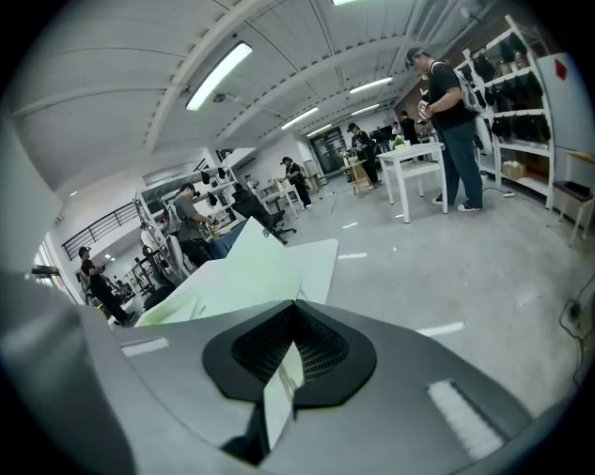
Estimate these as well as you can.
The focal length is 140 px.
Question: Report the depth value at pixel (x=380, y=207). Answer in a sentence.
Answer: The camera sees pixel (x=380, y=207) at a depth of 6.9 ft.

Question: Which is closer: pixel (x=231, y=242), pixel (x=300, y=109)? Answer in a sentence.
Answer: Of pixel (x=300, y=109) and pixel (x=231, y=242), the one nearer the lens is pixel (x=231, y=242).

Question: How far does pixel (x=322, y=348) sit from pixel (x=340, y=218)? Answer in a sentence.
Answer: The real-world distance between pixel (x=340, y=218) and pixel (x=322, y=348) is approximately 8.1 ft.

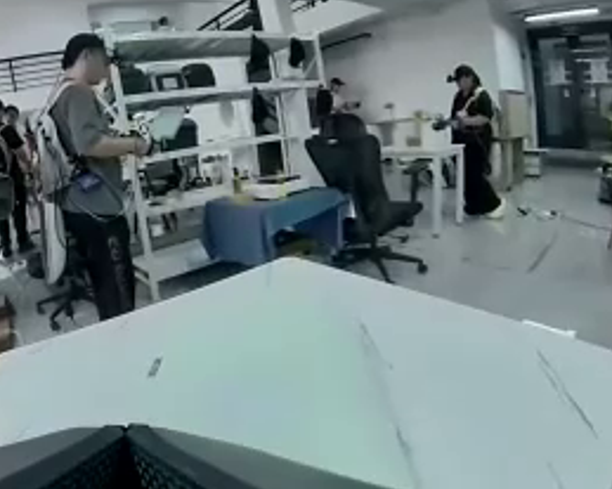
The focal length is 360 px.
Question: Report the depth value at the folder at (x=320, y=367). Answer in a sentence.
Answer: The camera sees the folder at (x=320, y=367) at a depth of 1.6 ft.

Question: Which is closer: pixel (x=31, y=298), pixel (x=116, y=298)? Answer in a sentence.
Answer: Of pixel (x=116, y=298) and pixel (x=31, y=298), the one nearer the lens is pixel (x=116, y=298).

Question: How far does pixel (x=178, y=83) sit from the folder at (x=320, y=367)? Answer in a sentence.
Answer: The real-world distance between the folder at (x=320, y=367) and pixel (x=178, y=83) is approximately 8.5 ft.

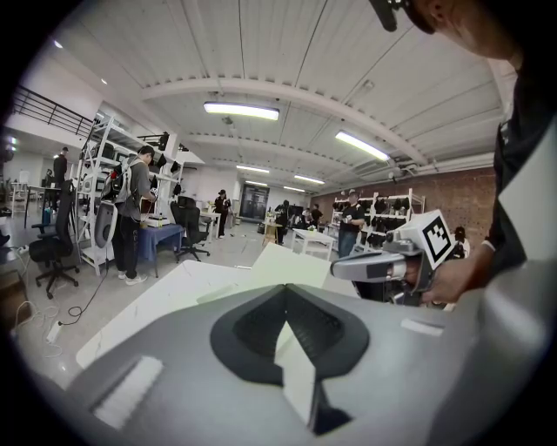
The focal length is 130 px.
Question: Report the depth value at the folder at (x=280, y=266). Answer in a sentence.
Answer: The camera sees the folder at (x=280, y=266) at a depth of 1.8 ft.

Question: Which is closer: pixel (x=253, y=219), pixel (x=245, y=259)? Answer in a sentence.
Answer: Of pixel (x=245, y=259) and pixel (x=253, y=219), the one nearer the lens is pixel (x=245, y=259).

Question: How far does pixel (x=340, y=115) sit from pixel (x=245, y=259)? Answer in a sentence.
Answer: The real-world distance between pixel (x=245, y=259) and pixel (x=340, y=115) is approximately 10.3 ft.

